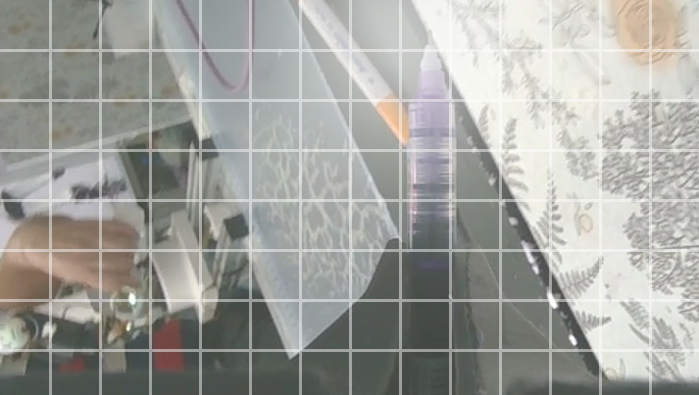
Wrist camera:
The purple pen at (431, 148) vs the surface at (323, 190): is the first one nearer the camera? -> yes
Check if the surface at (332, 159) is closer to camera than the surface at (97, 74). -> yes
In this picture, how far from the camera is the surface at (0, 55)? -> The camera is 2230 mm from the surface at (0, 55).
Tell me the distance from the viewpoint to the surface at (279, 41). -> The surface at (279, 41) sits about 515 mm away.
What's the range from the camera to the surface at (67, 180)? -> That's 3143 mm.
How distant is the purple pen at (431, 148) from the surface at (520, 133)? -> 163 mm
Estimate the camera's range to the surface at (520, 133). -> Estimated at 283 mm.
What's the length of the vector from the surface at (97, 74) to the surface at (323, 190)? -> Around 1965 mm.
